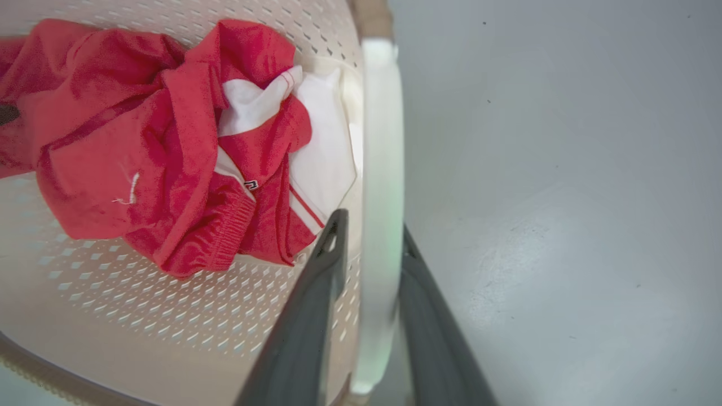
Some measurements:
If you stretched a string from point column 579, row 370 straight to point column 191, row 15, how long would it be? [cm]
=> Best guess: 42.5 centimeters.
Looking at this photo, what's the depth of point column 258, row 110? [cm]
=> Approximately 20.6 centimeters.
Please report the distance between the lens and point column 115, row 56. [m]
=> Point column 115, row 56 sits about 0.195 meters away.
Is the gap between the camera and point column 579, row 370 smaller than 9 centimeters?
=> no
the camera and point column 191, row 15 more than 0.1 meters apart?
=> yes
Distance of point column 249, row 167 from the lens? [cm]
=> Estimated at 21.6 centimeters.
